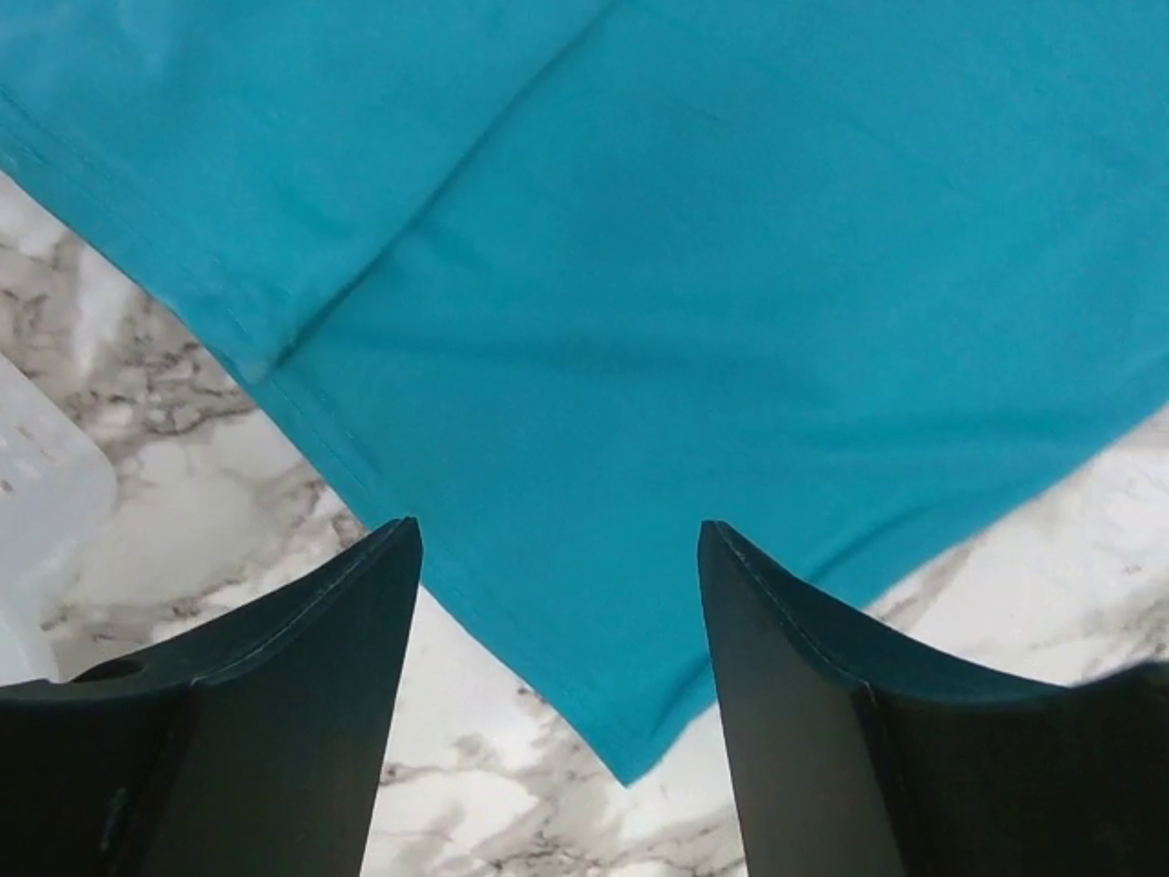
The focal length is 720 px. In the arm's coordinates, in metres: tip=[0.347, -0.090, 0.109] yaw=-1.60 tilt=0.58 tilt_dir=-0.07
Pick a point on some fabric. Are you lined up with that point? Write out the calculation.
Fabric: pixel (581, 278)
Going straight down, the gripper lands at: (562, 424)
Gap right in the picture ≈ 0.007 m
Gap up in the picture ≈ 0.046 m
Picture right, in the arm's axes = (cos(yaw), sin(yaw)) = (cos(-1.60), sin(-1.60)) = (-0.029, -1.000)
Picture up, in the arm's axes = (-sin(yaw), cos(yaw)) = (1.000, -0.029)
Move = gap right × picture right + gap up × picture up = 0.007 × (-0.029, -1.000) + 0.046 × (1.000, -0.029) = (0.046, -0.008) m
Target = tip + move = (0.347, -0.090) + (0.046, -0.008) = (0.393, -0.098) m
Distance to move = √(0.046² + (-0.008)²) = 0.047 m
Lined up (within 0.02 m)? 0.047 ≥ 0.02, so no
